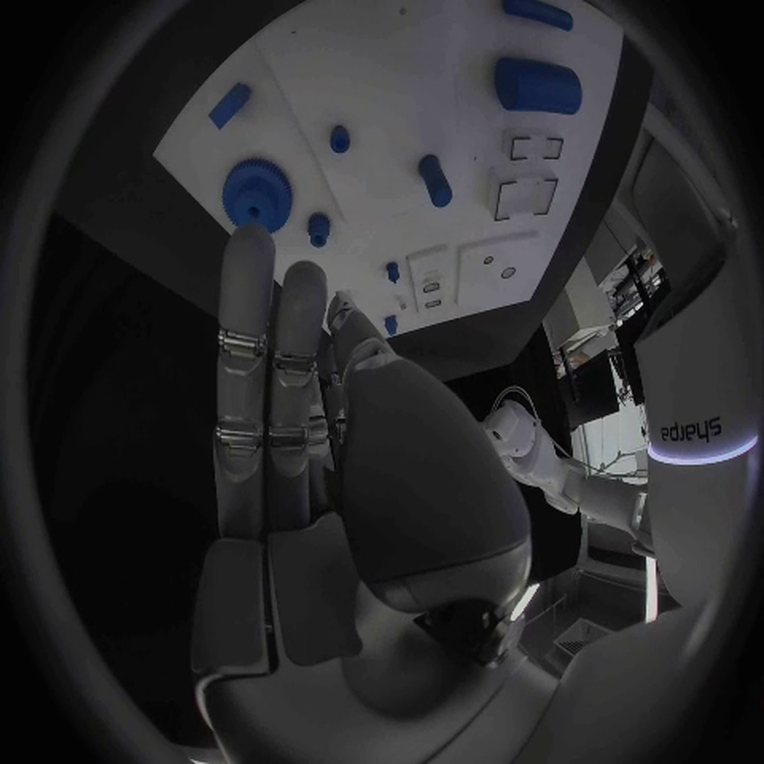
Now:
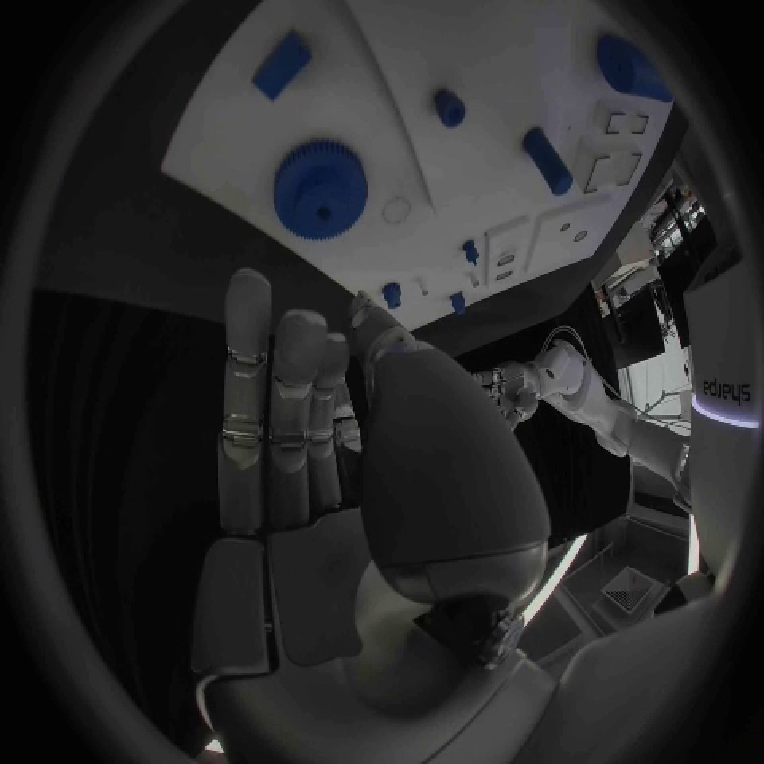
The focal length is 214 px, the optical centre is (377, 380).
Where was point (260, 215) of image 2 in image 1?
[212, 205]
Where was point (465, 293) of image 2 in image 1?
[399, 318]
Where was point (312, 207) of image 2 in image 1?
[246, 206]
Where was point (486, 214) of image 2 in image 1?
[403, 237]
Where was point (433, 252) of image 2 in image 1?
[358, 267]
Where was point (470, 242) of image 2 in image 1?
[393, 264]
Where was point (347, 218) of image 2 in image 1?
[274, 220]
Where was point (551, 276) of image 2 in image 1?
[488, 315]
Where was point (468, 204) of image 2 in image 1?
[384, 225]
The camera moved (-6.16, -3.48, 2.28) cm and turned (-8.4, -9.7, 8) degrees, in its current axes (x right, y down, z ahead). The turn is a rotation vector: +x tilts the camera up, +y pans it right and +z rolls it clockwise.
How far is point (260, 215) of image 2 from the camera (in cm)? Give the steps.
Match in image 1: (212, 205)
Lens distortion: too large to triangulate
Depth ~ 12.0 cm
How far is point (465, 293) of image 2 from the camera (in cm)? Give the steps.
Match in image 1: (399, 318)
Lens distortion: too large to triangulate
Depth ~ 31.2 cm
